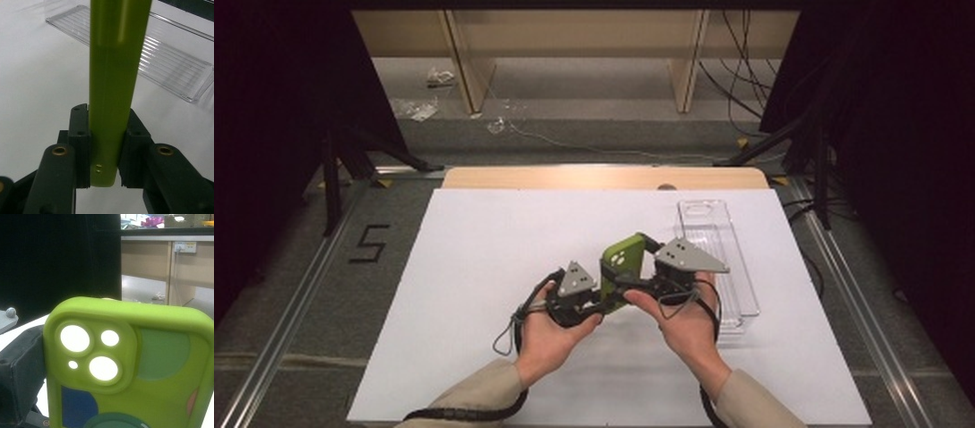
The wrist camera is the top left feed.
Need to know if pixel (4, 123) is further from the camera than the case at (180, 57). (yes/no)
No
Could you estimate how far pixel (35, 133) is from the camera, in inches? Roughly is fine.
Looks like 7 inches.
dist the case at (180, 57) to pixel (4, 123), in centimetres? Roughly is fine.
It's about 25 centimetres.
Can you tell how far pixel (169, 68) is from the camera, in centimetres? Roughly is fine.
Roughly 28 centimetres.
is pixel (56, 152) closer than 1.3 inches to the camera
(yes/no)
No
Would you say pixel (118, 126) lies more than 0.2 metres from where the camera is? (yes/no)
No
